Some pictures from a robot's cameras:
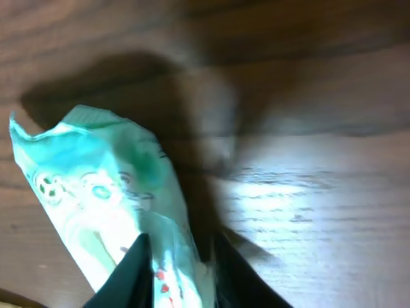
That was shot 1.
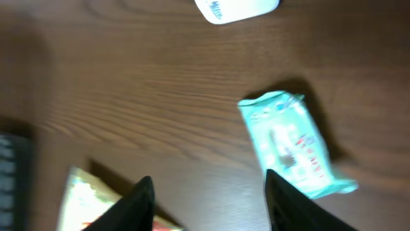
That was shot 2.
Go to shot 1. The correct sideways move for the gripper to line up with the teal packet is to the left.
